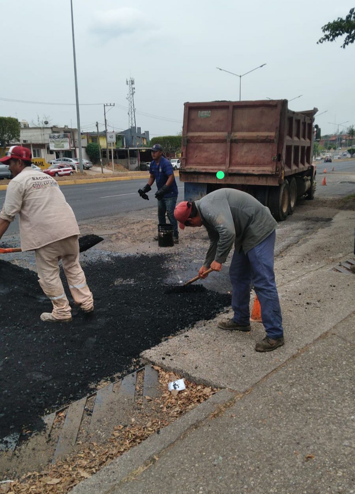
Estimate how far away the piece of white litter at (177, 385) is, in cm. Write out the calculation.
Opposite edges: (168, 385), (185, 385)
Physical size ≈ 13.5 cm
Apparent size = 185 − 168 = 17 px
Focal length ≈ 410 px
Distance from the camera = focal length × physical size ÷ apparent size = 410 × 13.5 ÷ 17 = 325.6 cm
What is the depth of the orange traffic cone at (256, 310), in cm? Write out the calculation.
Opposite edges: (255, 294), (255, 322)
Physical size ≈ 28.1 cm
Apparent size = 322 − 294 = 28 px
Distance from the camera = focal length × physical size ÷ apparent size = 410 × 28.1 ÷ 28 = 411.5 cm
